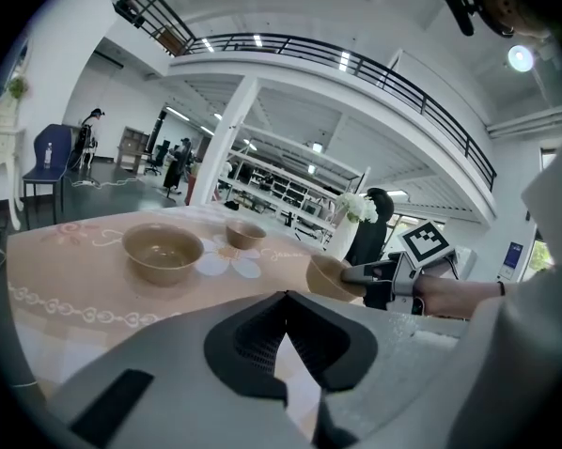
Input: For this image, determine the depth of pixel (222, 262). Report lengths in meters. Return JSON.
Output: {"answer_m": 0.28}
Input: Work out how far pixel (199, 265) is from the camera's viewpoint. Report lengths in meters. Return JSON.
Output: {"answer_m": 0.24}
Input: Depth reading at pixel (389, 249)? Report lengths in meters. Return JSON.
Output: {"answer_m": 4.71}
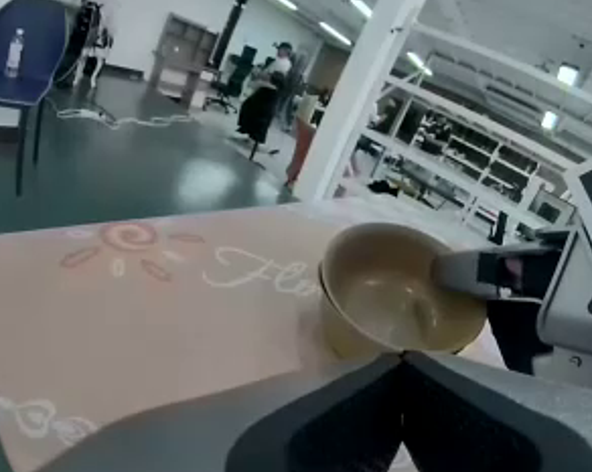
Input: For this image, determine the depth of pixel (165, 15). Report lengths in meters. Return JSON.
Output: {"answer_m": 3.93}
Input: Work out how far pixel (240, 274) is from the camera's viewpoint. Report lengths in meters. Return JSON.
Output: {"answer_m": 0.27}
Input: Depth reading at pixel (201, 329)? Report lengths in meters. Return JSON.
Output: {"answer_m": 0.21}
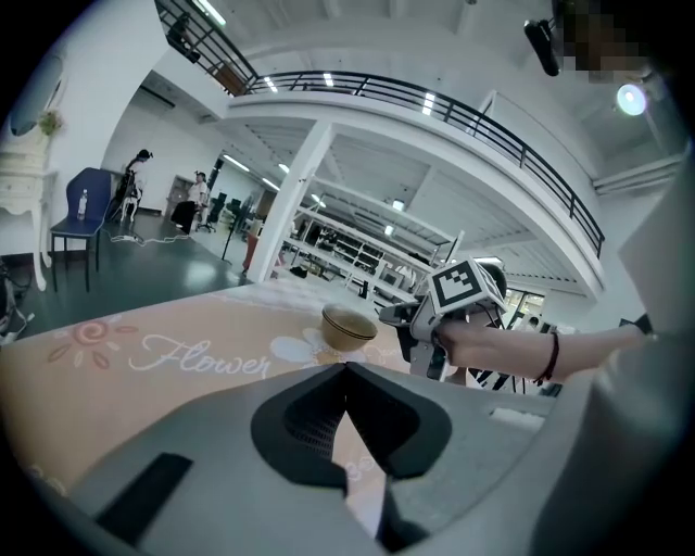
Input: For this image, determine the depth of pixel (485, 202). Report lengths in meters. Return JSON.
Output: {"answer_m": 1.98}
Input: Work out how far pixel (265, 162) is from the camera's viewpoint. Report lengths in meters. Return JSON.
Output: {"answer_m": 4.12}
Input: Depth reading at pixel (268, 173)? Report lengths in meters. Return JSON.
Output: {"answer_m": 4.21}
